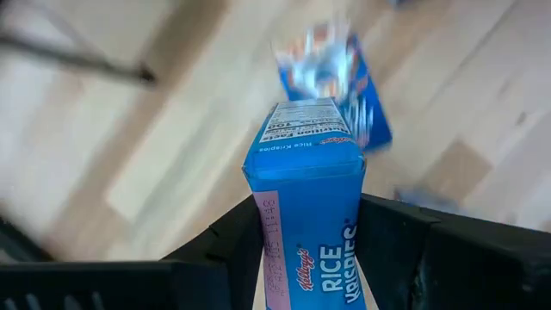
Prompt: Tell me the distance between the camera and pixel column 221, row 288. Report lengths in centimeters. No need to be exact.
Response: 5

Prompt: Which of these two is further from the camera: pixel column 504, row 85, pixel column 408, row 244?
Response: pixel column 504, row 85

Prompt: How far back from the lens is pixel column 456, row 122? Report lengths in centimeters. No need to be exact.
Response: 27

Prompt: How far apart, point to point, are pixel column 456, row 122 and pixel column 503, row 170? Report lengths in centimeters. No need to be exact.
Response: 7

Prompt: Depth to pixel column 414, row 169, please. Report lengths in centimeters. No need to be exact.
Response: 28

Prompt: What is the distance between the camera and pixel column 208, row 89? Report lengths in centimeters. No need to be exact.
Response: 30

Prompt: What's the distance to pixel column 503, row 170 from the camera position? Report lengths in centimeters. No need to be exact.
Response: 27

Prompt: What distance is there between pixel column 208, row 89 and pixel column 504, row 85? Report lengths in centimeters. No need to be exact.
Response: 29

